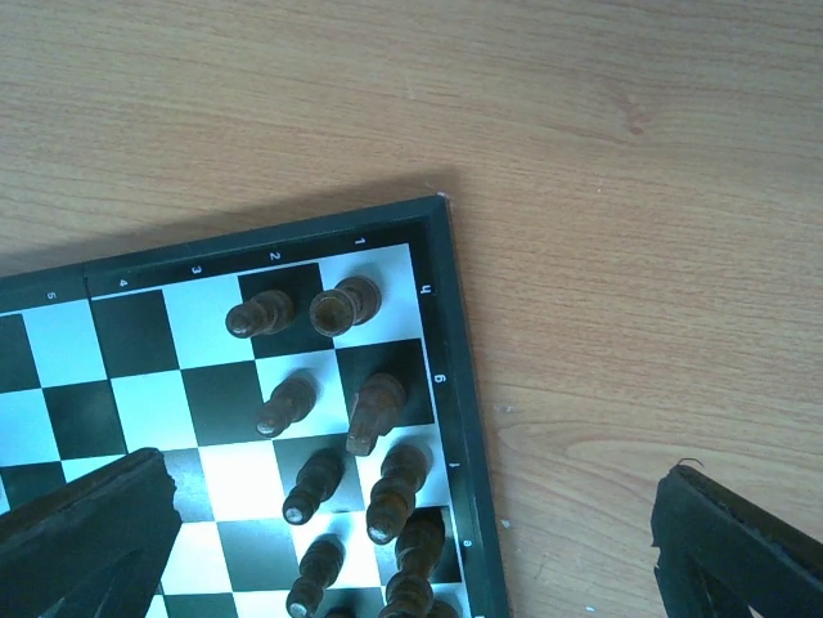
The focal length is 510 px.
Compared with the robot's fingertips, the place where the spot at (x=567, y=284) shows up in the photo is higher.
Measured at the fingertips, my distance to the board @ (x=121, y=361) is 15.2 centimeters.
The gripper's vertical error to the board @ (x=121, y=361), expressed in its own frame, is 3.1 centimeters down.
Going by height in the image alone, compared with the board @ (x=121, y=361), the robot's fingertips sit lower.
